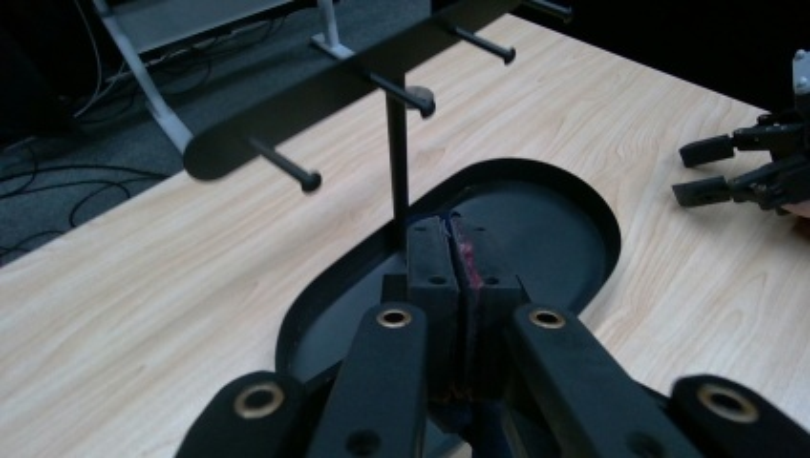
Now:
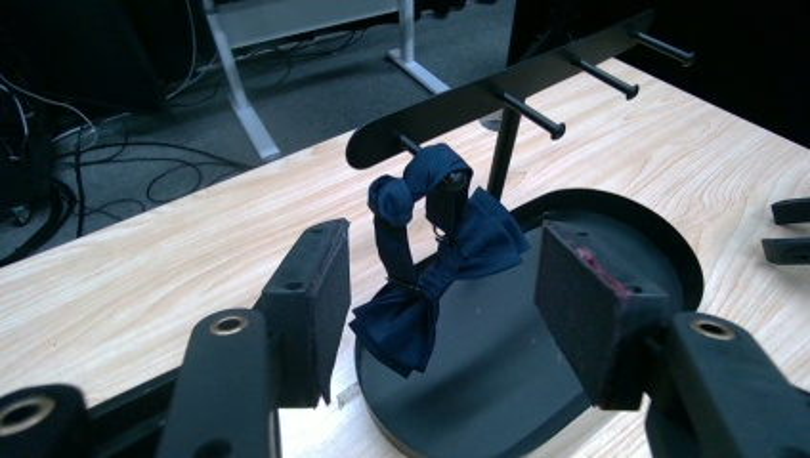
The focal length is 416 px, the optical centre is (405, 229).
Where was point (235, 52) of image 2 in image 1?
[145, 57]
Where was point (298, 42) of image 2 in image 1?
[215, 38]
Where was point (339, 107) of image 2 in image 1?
hidden
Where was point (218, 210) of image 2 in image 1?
[120, 236]
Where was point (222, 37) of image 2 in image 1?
[126, 42]
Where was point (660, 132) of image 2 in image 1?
[573, 90]
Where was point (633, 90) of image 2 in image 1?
[510, 54]
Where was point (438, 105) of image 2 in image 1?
[293, 100]
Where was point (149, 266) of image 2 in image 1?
[44, 310]
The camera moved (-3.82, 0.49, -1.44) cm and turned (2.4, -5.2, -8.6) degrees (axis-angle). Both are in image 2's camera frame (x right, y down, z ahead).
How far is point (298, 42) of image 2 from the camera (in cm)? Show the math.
In image 1: (215, 38)
Lens distortion: small
Corrected for the turn = (215, 38) rotated by (-2.4, 5.2, 8.6) degrees = (289, 42)
Parallax in x = 289 - 298 = -9 px, too small to triangulate
Depth ≈ 192.5 cm
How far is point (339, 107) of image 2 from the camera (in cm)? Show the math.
In image 1: hidden, so can't triangulate
Depth ≈ 161.6 cm
